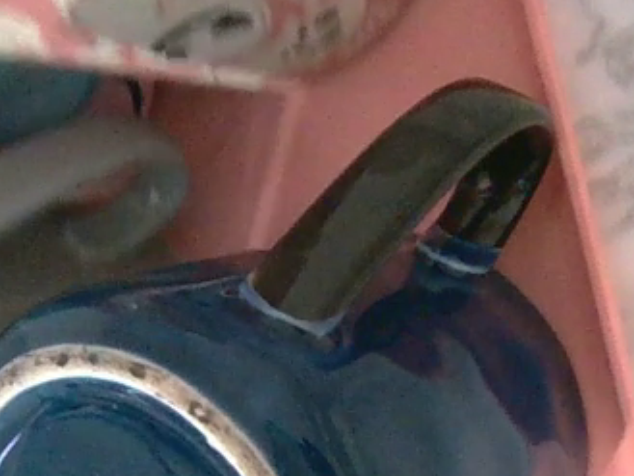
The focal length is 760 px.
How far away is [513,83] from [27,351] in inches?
4.01

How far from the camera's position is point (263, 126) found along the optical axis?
7.10 inches

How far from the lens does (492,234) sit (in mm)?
130

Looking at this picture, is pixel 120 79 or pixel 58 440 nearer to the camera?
pixel 58 440

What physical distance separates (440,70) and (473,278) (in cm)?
4.9

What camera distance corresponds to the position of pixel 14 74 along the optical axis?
16.7 centimetres

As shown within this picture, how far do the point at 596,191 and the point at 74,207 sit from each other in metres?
0.109

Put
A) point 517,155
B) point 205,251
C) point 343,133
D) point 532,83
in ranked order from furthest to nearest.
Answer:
1. point 205,251
2. point 343,133
3. point 532,83
4. point 517,155

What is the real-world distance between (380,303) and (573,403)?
5.3 centimetres

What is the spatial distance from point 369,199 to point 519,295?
0.061m

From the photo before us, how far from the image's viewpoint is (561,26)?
14.8 cm

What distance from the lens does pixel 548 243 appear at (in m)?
0.149

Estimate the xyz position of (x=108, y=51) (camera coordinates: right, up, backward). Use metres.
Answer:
(-0.032, 0.029, -0.123)

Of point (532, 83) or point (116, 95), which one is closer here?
point (532, 83)

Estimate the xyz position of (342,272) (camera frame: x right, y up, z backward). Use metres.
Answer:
(0.003, -0.004, -0.090)

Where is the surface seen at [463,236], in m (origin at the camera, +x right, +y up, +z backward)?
(0.025, 0.000, -0.129)

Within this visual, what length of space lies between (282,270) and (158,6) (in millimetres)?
48

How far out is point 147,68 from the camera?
13.5 cm

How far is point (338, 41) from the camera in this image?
0.505 ft

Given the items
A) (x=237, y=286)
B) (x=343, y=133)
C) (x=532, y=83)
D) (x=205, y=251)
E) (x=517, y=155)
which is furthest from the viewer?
(x=205, y=251)

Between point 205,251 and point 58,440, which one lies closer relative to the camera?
point 58,440

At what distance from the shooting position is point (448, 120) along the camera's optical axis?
10.1 cm

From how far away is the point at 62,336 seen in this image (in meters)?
0.097
